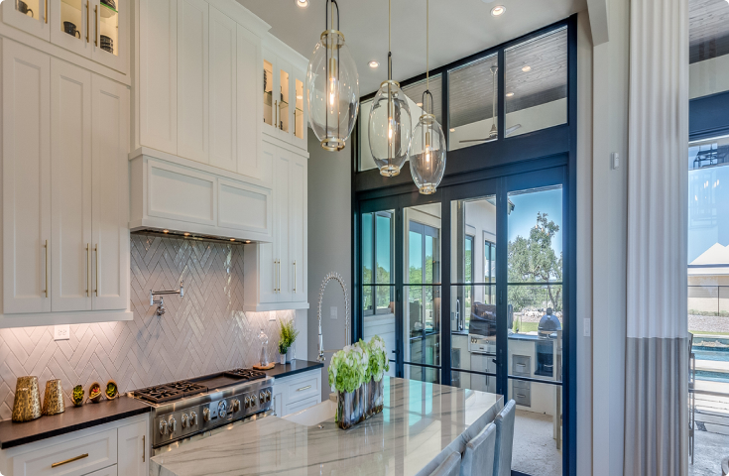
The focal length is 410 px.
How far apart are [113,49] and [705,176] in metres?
3.55

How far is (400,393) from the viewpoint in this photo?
2254mm

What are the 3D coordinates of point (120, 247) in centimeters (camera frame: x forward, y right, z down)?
(235, -140, 5)

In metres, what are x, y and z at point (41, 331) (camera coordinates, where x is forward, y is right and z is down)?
(2.18, -1.72, 0.50)

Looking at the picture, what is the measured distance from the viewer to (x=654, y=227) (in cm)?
247

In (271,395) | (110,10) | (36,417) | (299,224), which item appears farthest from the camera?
(299,224)

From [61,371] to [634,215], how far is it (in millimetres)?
3447

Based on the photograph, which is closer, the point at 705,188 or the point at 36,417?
the point at 36,417

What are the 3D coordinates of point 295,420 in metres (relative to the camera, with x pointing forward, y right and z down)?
(1.98, -0.34, 0.88)

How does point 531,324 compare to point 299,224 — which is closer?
point 531,324

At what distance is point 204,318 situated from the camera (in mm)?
3027

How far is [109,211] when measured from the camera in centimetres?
231

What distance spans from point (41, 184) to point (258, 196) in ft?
4.30

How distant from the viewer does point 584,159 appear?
2.79 meters

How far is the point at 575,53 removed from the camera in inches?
114

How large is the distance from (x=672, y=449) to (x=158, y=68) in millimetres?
3774

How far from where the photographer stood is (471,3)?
2.71 m

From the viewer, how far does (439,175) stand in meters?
2.20

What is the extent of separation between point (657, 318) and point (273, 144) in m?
2.94

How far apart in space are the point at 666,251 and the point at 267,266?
2699mm

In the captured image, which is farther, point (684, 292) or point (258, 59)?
point (258, 59)

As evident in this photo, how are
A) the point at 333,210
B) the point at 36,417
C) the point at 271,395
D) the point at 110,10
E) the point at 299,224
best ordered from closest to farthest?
the point at 36,417 < the point at 110,10 < the point at 271,395 < the point at 299,224 < the point at 333,210

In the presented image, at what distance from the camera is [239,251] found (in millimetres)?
3305
